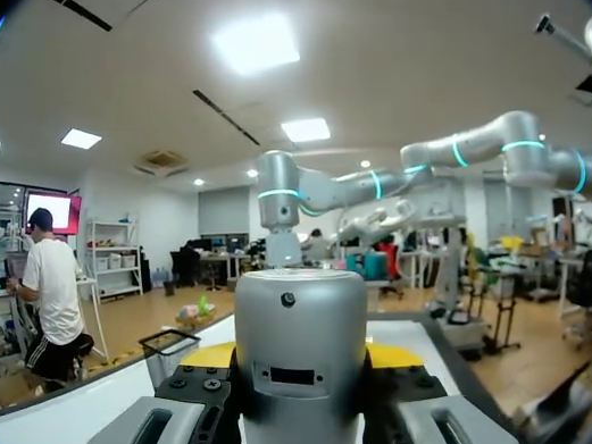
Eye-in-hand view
Input: Say whether the spot at (264, 58) sits closer to the lens than the spot at (149, 102) does.
(A) Yes
(B) No
Output: (A) Yes
Input: When you look at this photo, can you tell me which of the two, the spot at (372, 102) or the spot at (416, 131), is positioned farther away from the camera that took it?
(A) the spot at (416, 131)
(B) the spot at (372, 102)
Output: (A) the spot at (416, 131)
Input: Please report the distance between the lens and the spot at (136, 126).
(A) 54.2 feet
(B) 8.4 feet
(C) 29.1 feet
(D) 15.7 feet
Output: (B) 8.4 feet
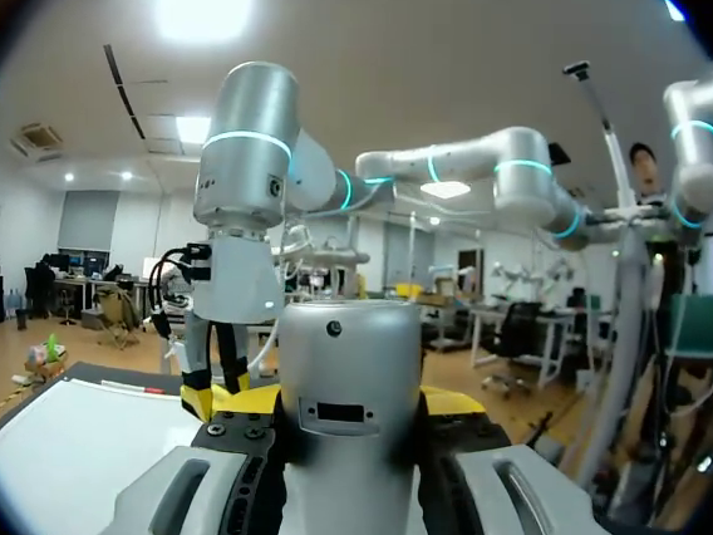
Input: Say whether the spot at (175, 99) sits closer to the lens than the spot at (517, 245) does.
(A) Yes
(B) No
Output: (A) Yes
Input: When you look at this photo, can you tell me which of the two, the spot at (364, 243) or the spot at (455, 73), is positioned farther away from the camera that took it?
(A) the spot at (364, 243)
(B) the spot at (455, 73)
Output: (A) the spot at (364, 243)
Input: Please report the distance between the lens and the spot at (178, 155).
(A) 9.4 feet
(B) 16.6 feet
Output: (A) 9.4 feet
